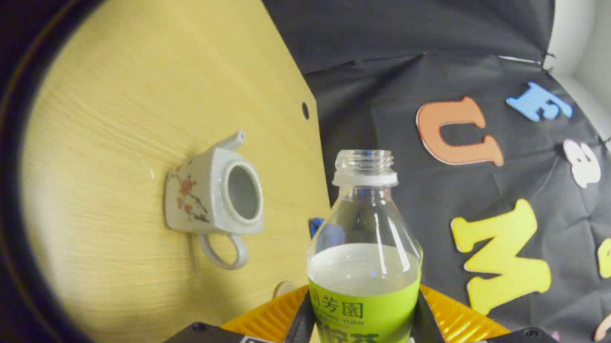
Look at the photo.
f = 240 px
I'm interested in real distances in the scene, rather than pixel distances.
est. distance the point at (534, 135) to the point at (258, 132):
39.9 inches.
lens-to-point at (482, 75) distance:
31.7 inches.
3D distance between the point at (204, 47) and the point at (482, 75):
45.2 inches.
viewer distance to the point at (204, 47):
13.8 inches.
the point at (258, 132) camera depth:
17.9 inches.
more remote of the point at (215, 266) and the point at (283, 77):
The point at (283, 77).
